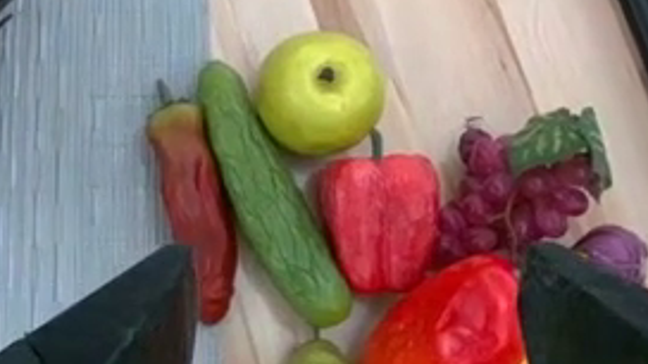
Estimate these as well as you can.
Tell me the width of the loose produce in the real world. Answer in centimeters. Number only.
3.9
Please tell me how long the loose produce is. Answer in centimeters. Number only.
16.4
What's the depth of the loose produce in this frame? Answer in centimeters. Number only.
42.3
